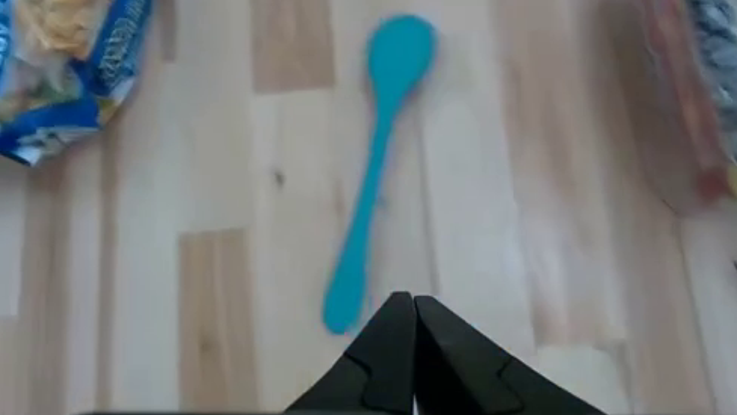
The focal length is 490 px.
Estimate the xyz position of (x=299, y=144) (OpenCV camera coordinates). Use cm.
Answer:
(-3.7, -3.4, 26.6)

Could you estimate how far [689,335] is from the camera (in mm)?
230

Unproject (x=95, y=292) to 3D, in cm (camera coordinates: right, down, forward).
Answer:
(-14.4, 4.5, 25.5)

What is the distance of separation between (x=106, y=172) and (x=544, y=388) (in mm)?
270

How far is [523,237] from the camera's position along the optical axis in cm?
24.6

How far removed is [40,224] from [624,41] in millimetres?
332

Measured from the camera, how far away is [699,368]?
22.6cm

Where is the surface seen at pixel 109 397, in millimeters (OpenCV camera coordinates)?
(-131, 96, 242)

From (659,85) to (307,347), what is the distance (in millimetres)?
220

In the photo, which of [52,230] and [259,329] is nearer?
[259,329]

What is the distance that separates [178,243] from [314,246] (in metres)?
0.07

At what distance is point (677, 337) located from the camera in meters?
0.23

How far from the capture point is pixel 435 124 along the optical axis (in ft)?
0.86

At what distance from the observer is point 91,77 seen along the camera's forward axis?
0.807ft

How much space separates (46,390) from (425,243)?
209 millimetres

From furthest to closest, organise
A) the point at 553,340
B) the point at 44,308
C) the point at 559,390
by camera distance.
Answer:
the point at 44,308
the point at 553,340
the point at 559,390

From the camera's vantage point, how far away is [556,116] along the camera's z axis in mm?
259

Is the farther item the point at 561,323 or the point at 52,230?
the point at 52,230

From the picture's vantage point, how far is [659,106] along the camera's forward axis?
0.838 feet

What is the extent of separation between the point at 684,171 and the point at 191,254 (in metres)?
0.26

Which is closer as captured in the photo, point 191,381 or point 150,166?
point 191,381

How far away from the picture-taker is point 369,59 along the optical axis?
26.0 centimetres

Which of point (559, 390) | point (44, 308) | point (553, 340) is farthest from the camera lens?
point (44, 308)
